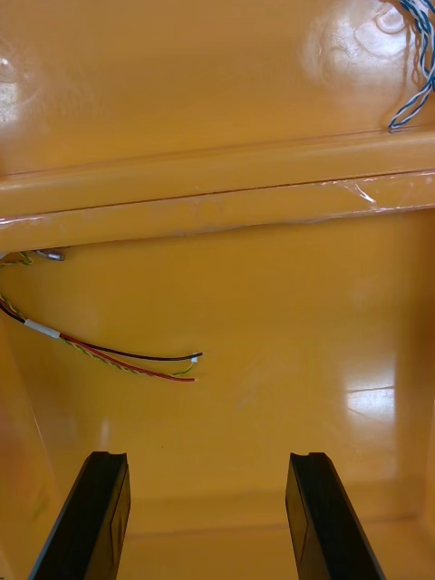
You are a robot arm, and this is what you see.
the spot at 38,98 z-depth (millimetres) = 197
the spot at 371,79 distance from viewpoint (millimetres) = 193
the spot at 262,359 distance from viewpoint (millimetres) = 251
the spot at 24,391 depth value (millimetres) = 261
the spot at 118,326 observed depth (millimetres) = 243
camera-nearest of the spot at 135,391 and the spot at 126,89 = spot at 126,89
